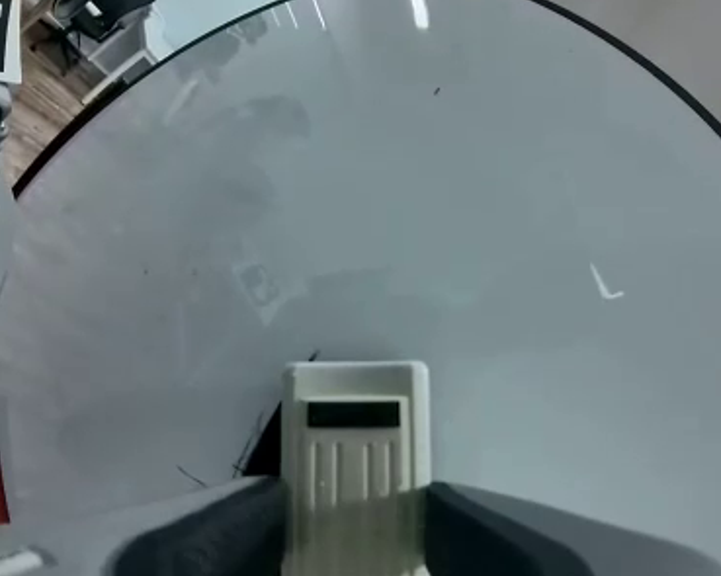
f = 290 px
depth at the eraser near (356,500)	83mm
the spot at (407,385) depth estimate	98mm
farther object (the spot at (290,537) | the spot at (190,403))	the spot at (190,403)
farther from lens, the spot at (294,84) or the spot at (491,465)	the spot at (294,84)
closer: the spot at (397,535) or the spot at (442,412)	the spot at (397,535)
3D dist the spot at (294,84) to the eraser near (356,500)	330mm
